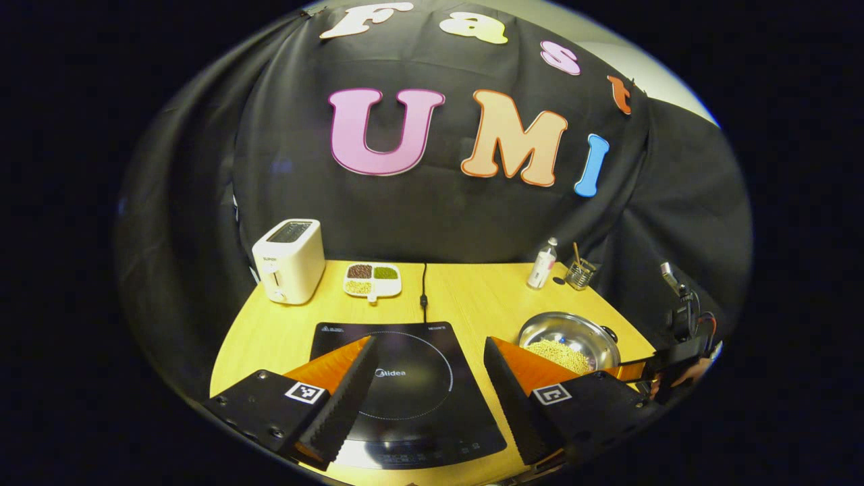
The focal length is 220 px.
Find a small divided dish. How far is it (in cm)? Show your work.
Location: (373, 279)
Opposite edges: (343, 281), (401, 283)
Apparent size = √((401 - 343)² + (283 - 281)²) = 58 px
Physical size ≈ 15.5 cm
Distance = focal length · physical size / apparent size = 220 · 15.5 / 58 = 58.8 cm
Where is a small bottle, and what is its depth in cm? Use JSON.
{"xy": [544, 262], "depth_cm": 60.1}
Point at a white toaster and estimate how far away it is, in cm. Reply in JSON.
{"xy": [289, 248], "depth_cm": 38.4}
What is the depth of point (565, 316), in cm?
38.9
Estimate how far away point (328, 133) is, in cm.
47.8
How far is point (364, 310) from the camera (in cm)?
46.2
